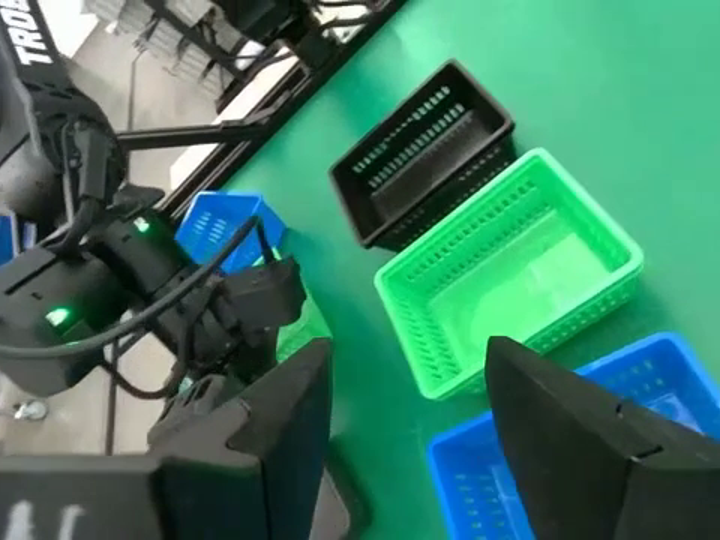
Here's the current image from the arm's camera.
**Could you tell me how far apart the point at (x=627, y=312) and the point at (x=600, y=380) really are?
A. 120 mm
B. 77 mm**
B.

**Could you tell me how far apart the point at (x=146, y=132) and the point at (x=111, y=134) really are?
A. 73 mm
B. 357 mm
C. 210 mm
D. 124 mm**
B.

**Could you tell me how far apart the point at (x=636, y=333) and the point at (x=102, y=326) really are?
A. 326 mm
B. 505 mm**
A.

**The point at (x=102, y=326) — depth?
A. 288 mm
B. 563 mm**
A.

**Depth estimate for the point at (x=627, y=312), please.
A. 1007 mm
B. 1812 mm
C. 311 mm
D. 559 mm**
C.

